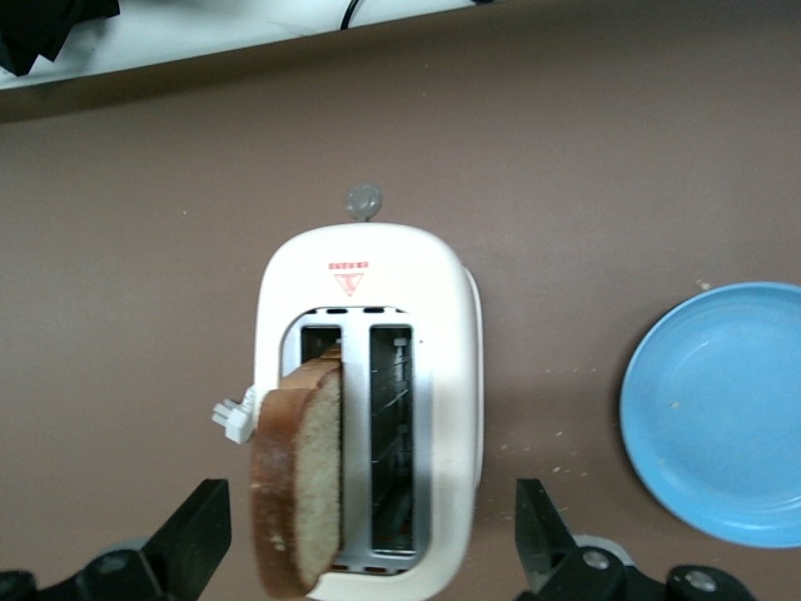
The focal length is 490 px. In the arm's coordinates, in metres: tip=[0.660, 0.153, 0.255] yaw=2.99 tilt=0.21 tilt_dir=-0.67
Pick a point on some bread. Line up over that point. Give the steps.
Bread: pixel (295, 457)
Where the gripper would land: (421, 420)
Error right in the image ≈ -0.043 m
Error up in the image ≈ -0.001 m
Image right, in the arm's axes = (cos(yaw), sin(yaw)) = (cos(2.99), sin(2.99)) = (-0.989, 0.151)
Image up, in the arm's axes = (-sin(yaw), cos(yaw)) = (-0.151, -0.989)
Move = error right * image right + error up * image up = -0.043 * (-0.989, 0.151) + (-0.001) * (-0.151, -0.989) = (0.043, -0.006) m
Goal = tip + move = (0.660, 0.153) + (0.043, -0.006) = (0.703, 0.147) m
Length of the move = sqrt(0.043^2 + (-0.006)^2) = 0.043 m
Lined up already (within 0.02 m)? 0.043 >= 0.02, so no
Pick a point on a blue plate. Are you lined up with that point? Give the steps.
Blue plate: pixel (710, 403)
Where the gripper would land: (421, 420)
Error right in the image ≈ 0.210 m
Error up in the image ≈ -0.017 m (measured parallel to the ground, though from here the point appears above the landing spot)
Image right, in the arm's axes = (cos(yaw), sin(yaw)) = (cos(2.99), sin(2.99)) = (-0.989, 0.151)
Image up, in the arm's axes = (-sin(yaw), cos(yaw)) = (-0.151, -0.989)
Move = error right * image right + error up * image up = 0.210 * (-0.989, 0.151) + (-0.017) * (-0.151, -0.989) = (-0.205, 0.049) m
Goal = tip + move = (0.660, 0.153) + (-0.205, 0.049) = (0.455, 0.202) m
Length of the move = sqrt((-0.205)^2 + 0.049^2) = 0.211 m
Lined up (within 0.02 m)? 0.211 >= 0.02, so no
